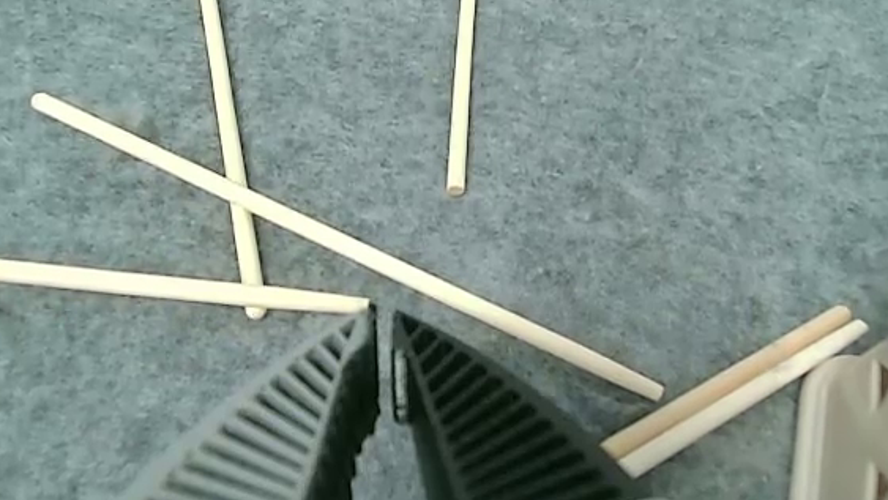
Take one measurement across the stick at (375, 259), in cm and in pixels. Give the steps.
True span ≈ 20.2 cm
Opposite edges: (32, 98), (661, 394)
Span in the image = √((661 − 32)² + (394 − 98)²) = 695 px
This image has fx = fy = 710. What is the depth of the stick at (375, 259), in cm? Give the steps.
Depth = focal length × true span ÷ span in the image = 710 × 20.2 ÷ 695 = 20.6 cm
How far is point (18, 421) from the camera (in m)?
0.168
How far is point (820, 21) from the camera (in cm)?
28.6
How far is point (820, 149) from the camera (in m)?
0.249
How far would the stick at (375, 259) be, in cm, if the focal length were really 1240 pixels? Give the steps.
Depth = focal length × true span ÷ span in the image = 1240 × 20.2 ÷ 695 = 36.0 cm
